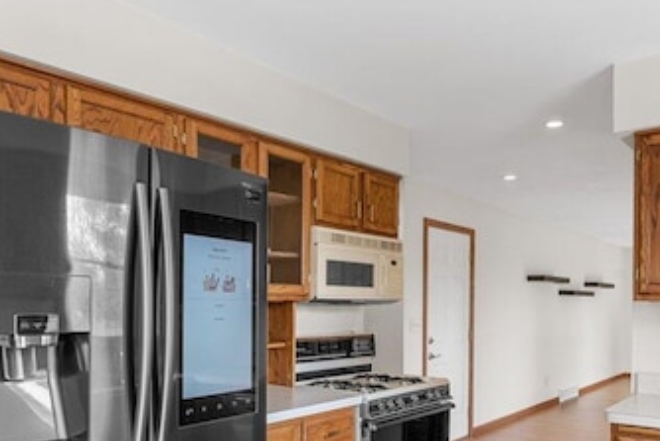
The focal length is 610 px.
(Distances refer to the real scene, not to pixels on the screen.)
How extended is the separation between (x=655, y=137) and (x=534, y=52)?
0.68 metres

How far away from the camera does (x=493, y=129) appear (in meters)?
3.81

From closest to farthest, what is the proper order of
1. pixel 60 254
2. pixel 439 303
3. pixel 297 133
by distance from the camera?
pixel 60 254 < pixel 297 133 < pixel 439 303

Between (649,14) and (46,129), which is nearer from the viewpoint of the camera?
(46,129)

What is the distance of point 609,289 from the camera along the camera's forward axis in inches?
375

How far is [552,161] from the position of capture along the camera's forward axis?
4.50 metres

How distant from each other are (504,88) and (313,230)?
1224 mm

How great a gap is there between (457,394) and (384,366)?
172cm

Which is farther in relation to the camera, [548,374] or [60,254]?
[548,374]

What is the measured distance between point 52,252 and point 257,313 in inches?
28.5

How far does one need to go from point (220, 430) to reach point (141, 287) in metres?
0.52

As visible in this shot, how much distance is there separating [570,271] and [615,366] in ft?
9.55

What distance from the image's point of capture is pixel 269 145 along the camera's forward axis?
121 inches

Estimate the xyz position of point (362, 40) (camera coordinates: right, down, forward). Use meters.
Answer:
(0.15, -0.75, 2.70)

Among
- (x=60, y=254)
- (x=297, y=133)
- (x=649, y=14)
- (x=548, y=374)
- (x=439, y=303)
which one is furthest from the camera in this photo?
(x=548, y=374)

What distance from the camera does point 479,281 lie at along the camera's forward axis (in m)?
6.07

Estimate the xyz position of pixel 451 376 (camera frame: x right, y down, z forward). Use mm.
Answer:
(1153, 1478, 5504)

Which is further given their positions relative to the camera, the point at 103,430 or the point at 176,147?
the point at 176,147

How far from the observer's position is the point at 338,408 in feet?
9.01

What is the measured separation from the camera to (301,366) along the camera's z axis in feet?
12.0

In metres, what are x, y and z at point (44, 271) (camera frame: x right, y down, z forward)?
(-0.69, 0.13, 1.55)

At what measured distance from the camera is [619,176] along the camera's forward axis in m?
4.88

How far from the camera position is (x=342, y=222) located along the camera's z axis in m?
3.43
